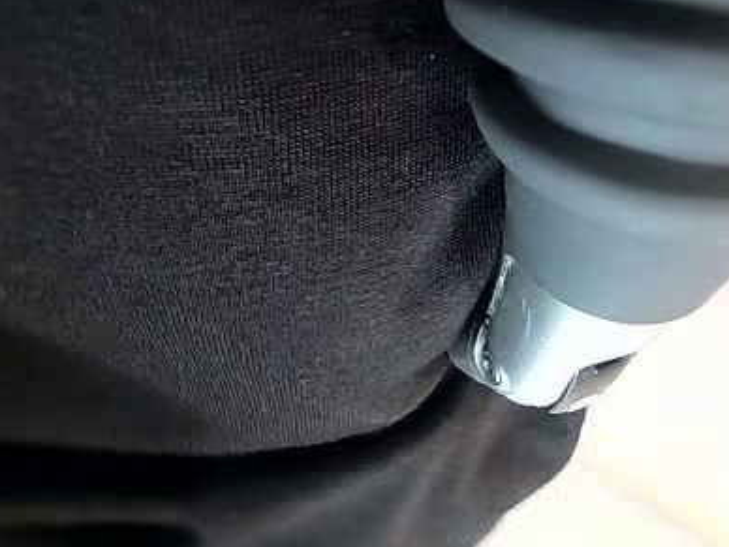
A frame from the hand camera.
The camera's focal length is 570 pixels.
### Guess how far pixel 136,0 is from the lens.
Approximately 7.7 centimeters

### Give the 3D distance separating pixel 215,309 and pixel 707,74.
Approximately 6.7 centimeters

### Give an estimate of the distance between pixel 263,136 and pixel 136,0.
Approximately 2.8 centimeters

